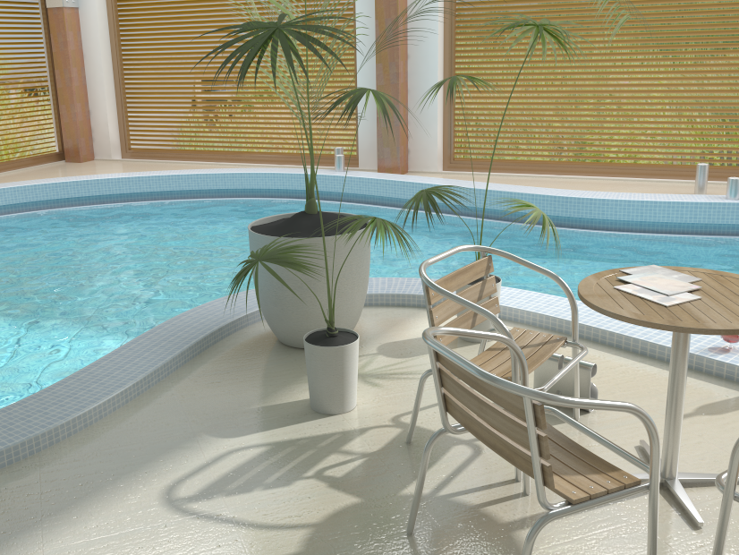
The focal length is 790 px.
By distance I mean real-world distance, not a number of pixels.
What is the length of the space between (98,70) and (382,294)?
8160 millimetres

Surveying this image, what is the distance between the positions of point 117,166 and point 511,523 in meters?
9.64

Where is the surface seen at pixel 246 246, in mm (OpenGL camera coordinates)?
(-1172, 294, -7508)

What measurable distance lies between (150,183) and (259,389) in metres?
6.58

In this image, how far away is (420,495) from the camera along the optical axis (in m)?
2.62

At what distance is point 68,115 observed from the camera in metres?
11.4

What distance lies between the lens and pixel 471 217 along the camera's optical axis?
850 centimetres

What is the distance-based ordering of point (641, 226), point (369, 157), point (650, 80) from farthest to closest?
point (369, 157)
point (650, 80)
point (641, 226)

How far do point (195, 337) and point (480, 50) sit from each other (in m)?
6.68

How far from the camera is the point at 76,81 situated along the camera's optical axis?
11.3m

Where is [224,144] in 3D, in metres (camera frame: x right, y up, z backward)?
(-3.15, 2.88, -17.03)

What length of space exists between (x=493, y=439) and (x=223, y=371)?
2.01m

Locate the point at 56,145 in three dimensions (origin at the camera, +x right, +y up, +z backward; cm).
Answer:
(-480, 203, -1197)

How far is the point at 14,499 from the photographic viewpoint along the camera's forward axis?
2.87 meters

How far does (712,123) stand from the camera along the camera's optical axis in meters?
8.98

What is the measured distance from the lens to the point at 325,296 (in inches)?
160

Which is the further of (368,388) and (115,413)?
(368,388)

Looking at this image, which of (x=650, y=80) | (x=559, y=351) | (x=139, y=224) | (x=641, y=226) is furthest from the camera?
(x=650, y=80)

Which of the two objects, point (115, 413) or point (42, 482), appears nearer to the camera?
point (42, 482)

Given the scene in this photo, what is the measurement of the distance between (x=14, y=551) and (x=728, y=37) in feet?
28.4

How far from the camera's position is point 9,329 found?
5.37 m

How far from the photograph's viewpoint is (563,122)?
960cm

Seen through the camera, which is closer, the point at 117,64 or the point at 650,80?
the point at 650,80
